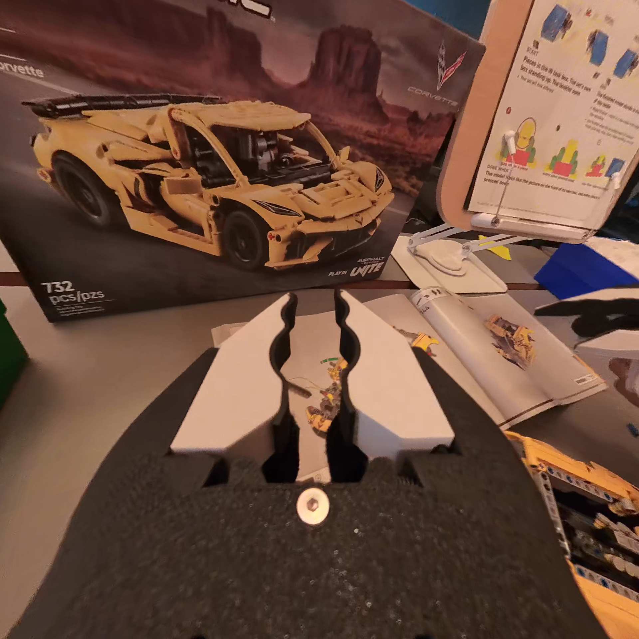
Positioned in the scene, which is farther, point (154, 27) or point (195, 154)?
point (195, 154)

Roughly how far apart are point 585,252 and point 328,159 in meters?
0.546

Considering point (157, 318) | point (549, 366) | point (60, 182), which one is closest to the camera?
point (60, 182)

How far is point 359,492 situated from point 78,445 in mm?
225

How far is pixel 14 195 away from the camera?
0.168 meters

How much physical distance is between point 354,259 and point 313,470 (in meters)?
0.254

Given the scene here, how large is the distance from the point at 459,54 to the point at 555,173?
0.219 m

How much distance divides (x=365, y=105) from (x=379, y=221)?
0.409ft

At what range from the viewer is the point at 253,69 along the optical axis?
0.591 feet

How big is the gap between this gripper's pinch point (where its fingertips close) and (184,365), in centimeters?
16.2

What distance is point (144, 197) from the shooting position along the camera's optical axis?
0.658 feet

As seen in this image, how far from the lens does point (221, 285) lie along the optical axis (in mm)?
289

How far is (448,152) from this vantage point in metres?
0.296

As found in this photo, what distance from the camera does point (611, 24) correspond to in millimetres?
287

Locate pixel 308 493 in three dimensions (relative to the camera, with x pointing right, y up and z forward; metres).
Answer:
(-0.002, -0.033, 0.052)

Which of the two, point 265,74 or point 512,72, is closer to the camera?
point 265,74

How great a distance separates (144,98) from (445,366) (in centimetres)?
33.9

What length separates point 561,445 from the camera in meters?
0.296

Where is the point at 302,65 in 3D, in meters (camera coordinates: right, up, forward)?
(-0.012, 0.181, 0.191)

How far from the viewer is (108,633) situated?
0.037m

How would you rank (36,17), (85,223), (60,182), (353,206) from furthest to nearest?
(353,206) → (85,223) → (60,182) → (36,17)

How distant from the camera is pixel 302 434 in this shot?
22.7 cm

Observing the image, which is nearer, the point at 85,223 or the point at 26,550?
the point at 26,550

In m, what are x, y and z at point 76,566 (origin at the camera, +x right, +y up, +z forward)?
(-0.041, -0.042, 0.045)

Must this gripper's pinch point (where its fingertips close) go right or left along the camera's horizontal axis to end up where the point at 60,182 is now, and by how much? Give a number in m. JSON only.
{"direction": "left", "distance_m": 0.168}

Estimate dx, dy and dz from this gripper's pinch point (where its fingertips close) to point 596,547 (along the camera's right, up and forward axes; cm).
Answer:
(20.3, -18.2, 4.4)

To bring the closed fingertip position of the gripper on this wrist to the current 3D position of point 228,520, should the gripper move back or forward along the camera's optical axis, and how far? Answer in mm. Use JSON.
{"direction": "back", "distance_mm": 105}
